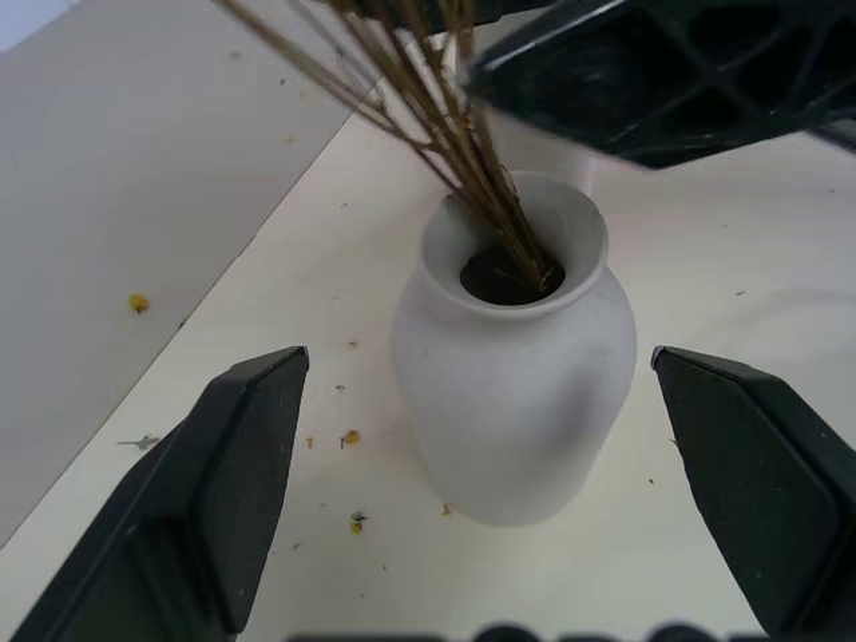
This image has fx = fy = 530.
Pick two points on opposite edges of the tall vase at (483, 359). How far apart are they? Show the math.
Actual size ≈ 6.5 cm
Edge pixels: (399, 385), (632, 315)
Size in the image = sqrt((632 - 399)^2 + (385 - 315)^2) = 243 px
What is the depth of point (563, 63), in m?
0.07
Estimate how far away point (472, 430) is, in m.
0.14
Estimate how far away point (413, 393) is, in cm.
14.2
